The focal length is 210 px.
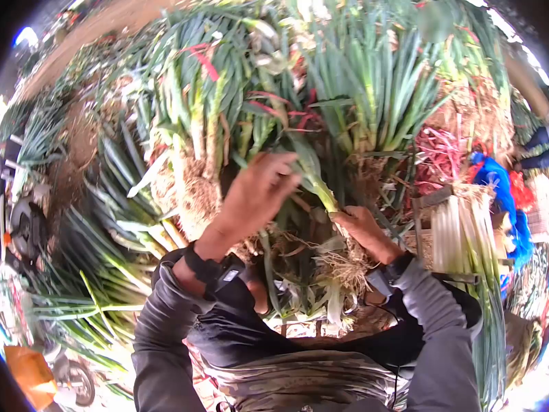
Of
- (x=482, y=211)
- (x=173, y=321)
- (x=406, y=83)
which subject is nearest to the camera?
(x=173, y=321)

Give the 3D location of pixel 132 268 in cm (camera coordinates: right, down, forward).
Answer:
(-57.5, 24.3, 67.8)

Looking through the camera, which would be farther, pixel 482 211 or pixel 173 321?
pixel 482 211

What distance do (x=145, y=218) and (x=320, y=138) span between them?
0.762 metres

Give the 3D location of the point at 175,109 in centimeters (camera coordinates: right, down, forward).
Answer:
(-31.5, -30.4, 56.2)

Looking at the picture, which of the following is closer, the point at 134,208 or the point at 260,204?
the point at 260,204

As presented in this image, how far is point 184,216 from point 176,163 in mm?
167

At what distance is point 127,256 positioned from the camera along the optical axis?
0.704m

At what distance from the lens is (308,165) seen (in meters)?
0.554

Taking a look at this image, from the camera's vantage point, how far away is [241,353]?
35.8 cm

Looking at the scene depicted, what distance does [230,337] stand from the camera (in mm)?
343

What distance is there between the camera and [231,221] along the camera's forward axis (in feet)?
0.880

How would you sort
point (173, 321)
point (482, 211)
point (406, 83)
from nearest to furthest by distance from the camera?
point (173, 321), point (482, 211), point (406, 83)

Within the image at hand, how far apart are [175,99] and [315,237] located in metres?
0.665

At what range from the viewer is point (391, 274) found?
357 millimetres

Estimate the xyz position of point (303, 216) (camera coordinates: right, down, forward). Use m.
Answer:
(0.100, 0.038, 0.734)

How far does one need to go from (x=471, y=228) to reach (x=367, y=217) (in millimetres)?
453

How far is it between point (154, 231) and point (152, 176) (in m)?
0.202

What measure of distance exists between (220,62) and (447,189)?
828 millimetres

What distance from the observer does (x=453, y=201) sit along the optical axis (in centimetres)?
46.4

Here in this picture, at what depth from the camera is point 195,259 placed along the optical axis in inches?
10.35

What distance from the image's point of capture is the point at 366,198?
70.6cm

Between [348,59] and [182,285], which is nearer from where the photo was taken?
[182,285]
